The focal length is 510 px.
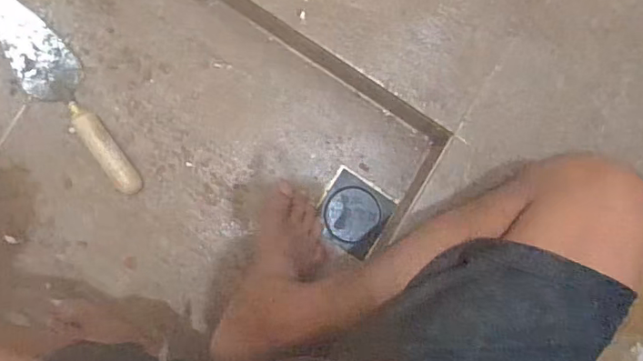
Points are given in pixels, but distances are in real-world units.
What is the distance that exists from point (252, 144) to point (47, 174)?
10.63 inches

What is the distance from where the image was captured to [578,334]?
0.480 metres

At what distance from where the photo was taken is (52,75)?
688mm

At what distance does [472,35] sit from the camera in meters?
0.659

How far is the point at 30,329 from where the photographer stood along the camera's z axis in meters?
0.681

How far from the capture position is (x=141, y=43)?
0.719 metres

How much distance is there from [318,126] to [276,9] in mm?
166

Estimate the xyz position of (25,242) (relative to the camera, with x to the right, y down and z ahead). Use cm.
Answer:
(-38.6, 8.3, 69.3)

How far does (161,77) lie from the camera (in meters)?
0.720

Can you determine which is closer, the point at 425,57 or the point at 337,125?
the point at 425,57

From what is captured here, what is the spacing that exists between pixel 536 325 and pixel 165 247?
48.8 cm

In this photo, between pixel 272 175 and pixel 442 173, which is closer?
pixel 442 173

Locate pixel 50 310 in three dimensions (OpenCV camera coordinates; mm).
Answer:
(-354, 173, 687)

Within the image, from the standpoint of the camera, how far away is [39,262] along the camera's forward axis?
2.273 feet

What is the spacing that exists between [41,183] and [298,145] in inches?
13.52

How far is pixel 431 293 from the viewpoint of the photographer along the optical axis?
0.491 metres

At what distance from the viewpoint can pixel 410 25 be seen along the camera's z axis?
653 millimetres

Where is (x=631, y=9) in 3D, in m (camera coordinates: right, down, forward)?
(0.414, -0.227, 0.670)

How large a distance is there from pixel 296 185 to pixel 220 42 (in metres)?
0.222

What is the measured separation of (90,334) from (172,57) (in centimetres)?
38.7
